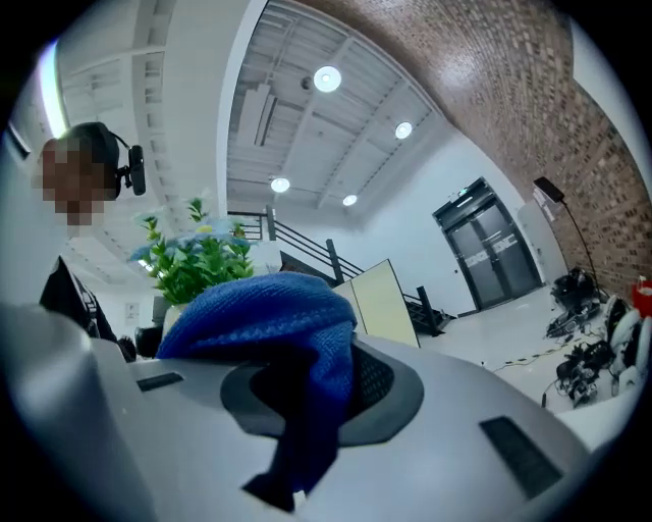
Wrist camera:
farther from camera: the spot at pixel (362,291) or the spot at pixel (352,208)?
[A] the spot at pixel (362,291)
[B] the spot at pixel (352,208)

[B] the spot at pixel (352,208)

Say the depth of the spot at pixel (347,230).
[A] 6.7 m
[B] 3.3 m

[A] 6.7 m

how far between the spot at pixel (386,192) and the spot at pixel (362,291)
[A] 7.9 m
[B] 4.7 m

[B] 4.7 m

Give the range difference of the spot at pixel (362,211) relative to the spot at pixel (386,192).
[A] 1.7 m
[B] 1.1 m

[B] 1.1 m

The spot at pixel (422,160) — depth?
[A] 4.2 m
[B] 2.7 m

[A] 4.2 m

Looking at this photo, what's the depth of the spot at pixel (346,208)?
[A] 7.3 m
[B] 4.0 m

[A] 7.3 m

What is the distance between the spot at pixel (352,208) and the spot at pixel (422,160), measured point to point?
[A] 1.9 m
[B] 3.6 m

[B] 3.6 m

